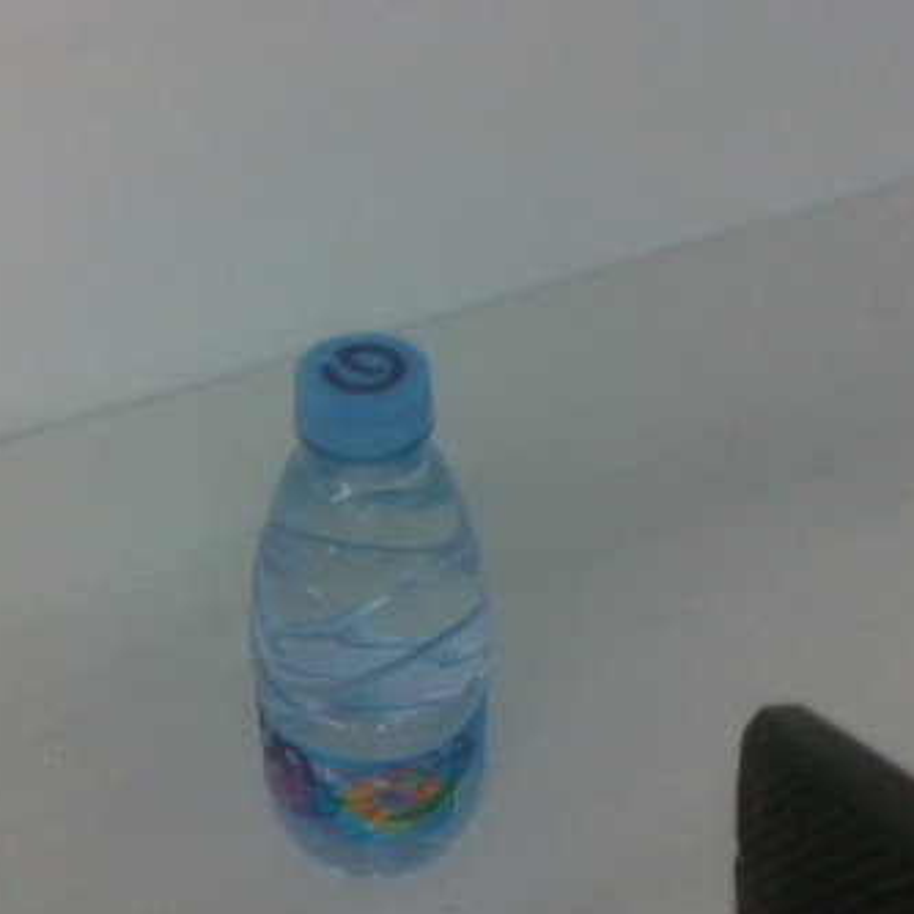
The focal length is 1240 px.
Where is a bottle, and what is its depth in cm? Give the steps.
Pixel: (369, 591)
Endpoints: (253, 605), (487, 605)
Size in the image = 487 - 253 = 234 px
Real size ≈ 6.2 cm
Distance from the camera = focal length * real size / size in the image = 1240 * 6.2 / 234 = 32.9 cm
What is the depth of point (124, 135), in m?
0.49
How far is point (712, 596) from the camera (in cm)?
48.0
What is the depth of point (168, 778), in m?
0.42
